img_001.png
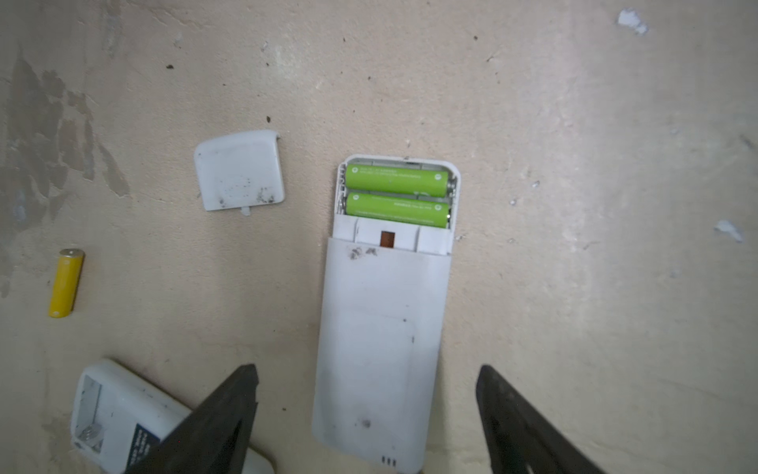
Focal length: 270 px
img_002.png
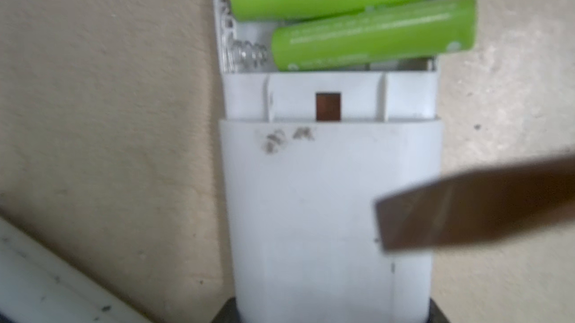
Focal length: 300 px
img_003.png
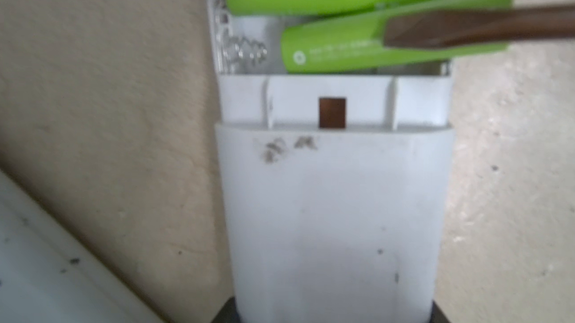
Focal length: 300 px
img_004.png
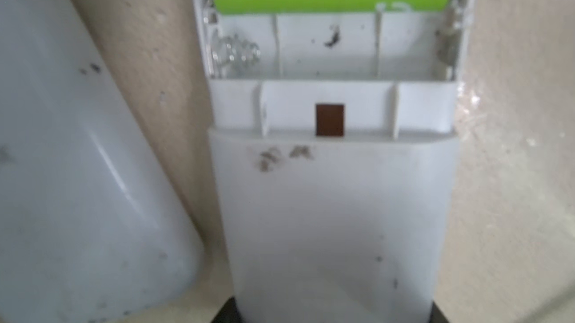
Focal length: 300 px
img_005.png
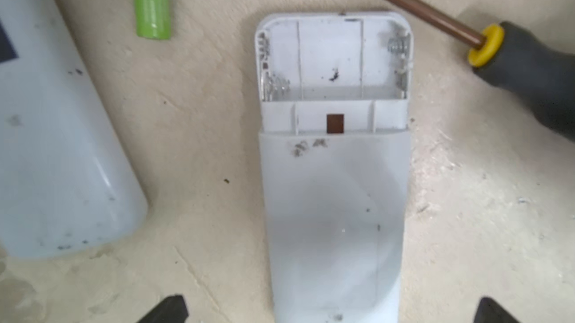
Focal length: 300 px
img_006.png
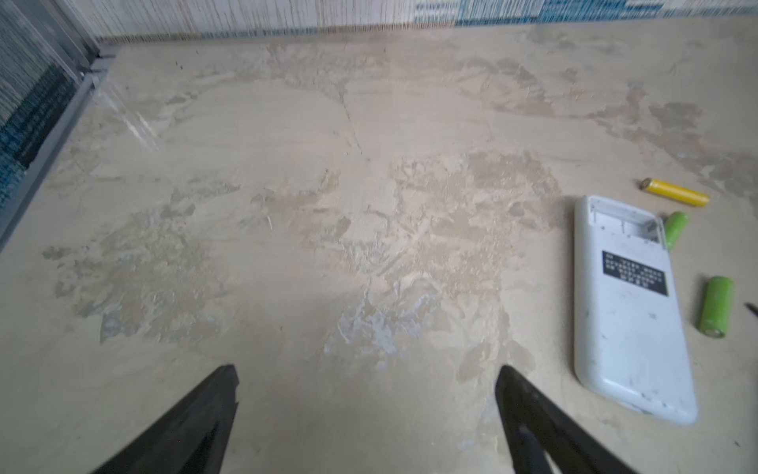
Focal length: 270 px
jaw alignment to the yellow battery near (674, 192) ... Right: 255 millimetres / up: 16 millimetres
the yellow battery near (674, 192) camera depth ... 216 millimetres
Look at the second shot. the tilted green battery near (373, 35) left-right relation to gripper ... Right
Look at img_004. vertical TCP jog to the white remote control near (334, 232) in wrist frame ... Up: 42 millimetres
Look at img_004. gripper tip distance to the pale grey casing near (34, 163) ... 83 millimetres
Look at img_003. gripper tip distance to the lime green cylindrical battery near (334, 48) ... 77 millimetres
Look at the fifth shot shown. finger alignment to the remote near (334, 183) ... Right: 3 millimetres / up: 28 millimetres
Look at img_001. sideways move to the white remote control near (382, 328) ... Right: 8 millimetres
